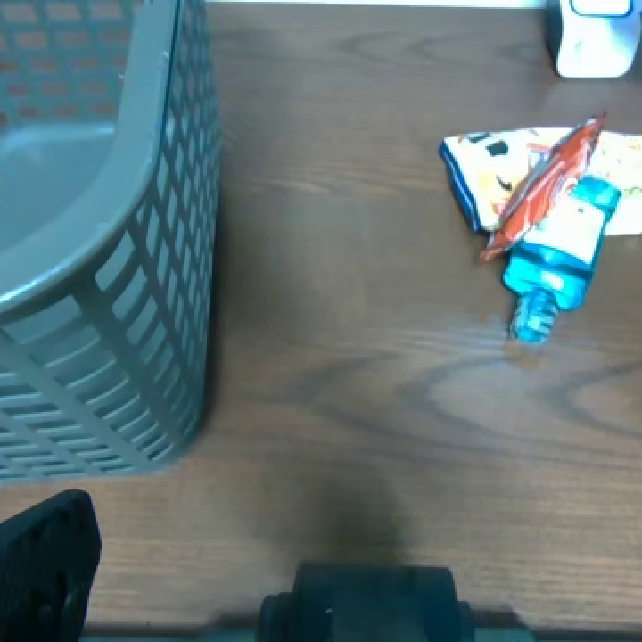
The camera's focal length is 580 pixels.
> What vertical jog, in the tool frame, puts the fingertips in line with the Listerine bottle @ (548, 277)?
0.104 m down
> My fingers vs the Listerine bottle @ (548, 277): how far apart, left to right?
0.145 m right
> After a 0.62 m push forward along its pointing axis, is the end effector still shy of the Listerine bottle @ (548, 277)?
no
